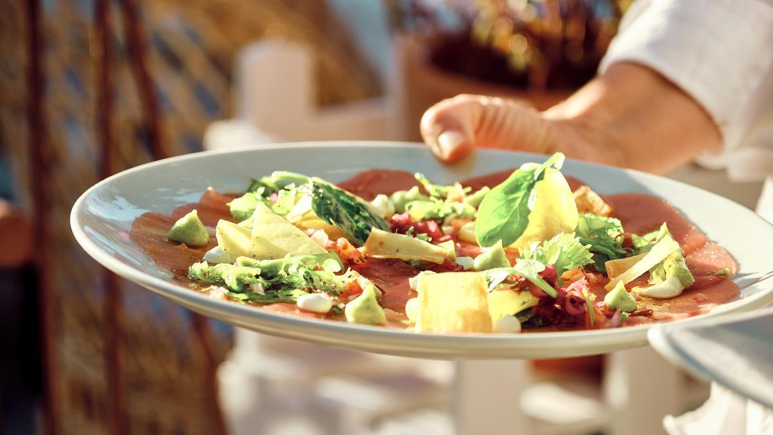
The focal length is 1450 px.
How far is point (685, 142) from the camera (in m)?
0.80
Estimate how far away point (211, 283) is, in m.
0.53
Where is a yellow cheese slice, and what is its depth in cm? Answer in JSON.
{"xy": [402, 247], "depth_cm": 56.0}
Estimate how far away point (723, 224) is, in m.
0.59
